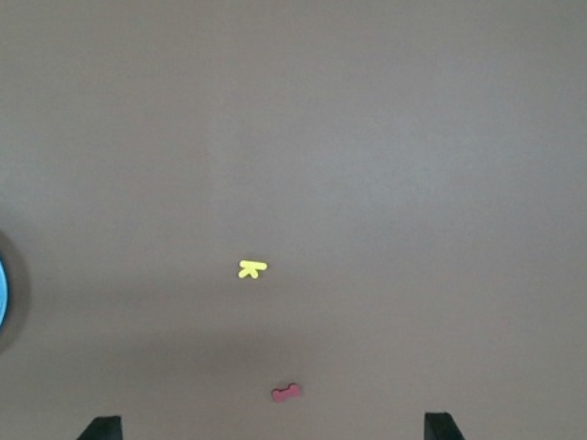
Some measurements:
So how far away from us is the spot at pixel (90, 77) in this picture?
[A] 65.5 centimeters
[B] 107.5 centimeters
=> [A] 65.5 centimeters
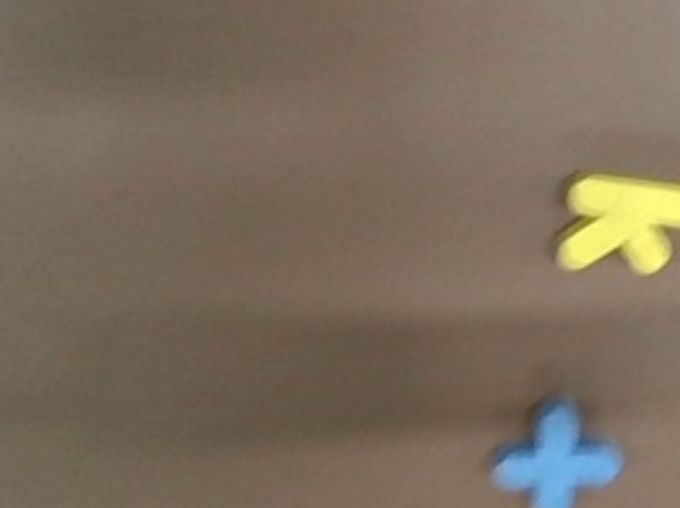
So how far away from us is the spot at pixel (509, 472) in this picture?
[A] 15.5 centimeters
[B] 25.1 centimeters
[C] 40.7 centimeters
=> [B] 25.1 centimeters
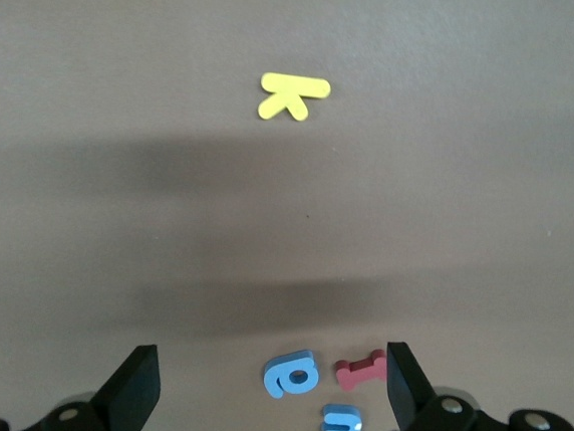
So how far away from us is the spot at pixel (247, 90) in this picture?
[A] 42.2 centimeters
[B] 19.6 centimeters
=> [B] 19.6 centimeters
